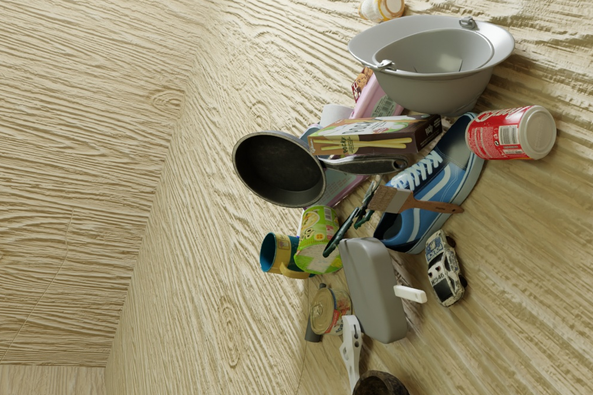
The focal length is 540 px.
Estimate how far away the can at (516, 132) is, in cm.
67.7
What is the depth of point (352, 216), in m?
0.904
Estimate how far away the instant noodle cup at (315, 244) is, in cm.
104.1
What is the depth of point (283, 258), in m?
1.060
